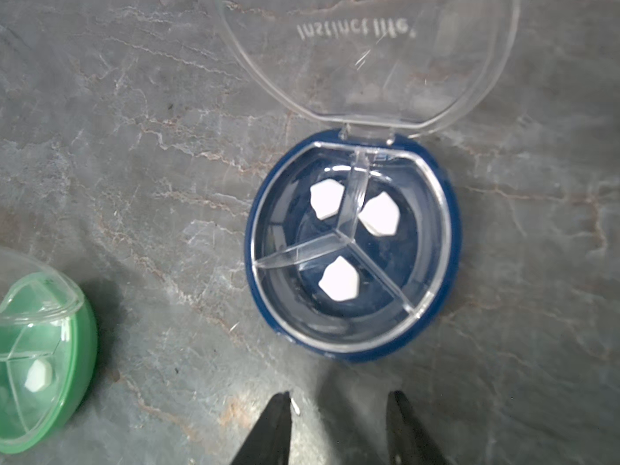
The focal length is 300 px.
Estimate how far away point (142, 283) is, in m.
0.145
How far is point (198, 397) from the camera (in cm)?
12.3
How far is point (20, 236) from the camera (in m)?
0.186
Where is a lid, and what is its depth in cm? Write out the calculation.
Position in the image: (370, 50)
Edge pixels: (235, 55), (507, 55)
Apparent span = 507 − 235 = 272 px
Real span ≈ 12.4 cm
Distance = focal length × real span ÷ apparent span = 300 × 12.4 ÷ 272 = 13.7 cm
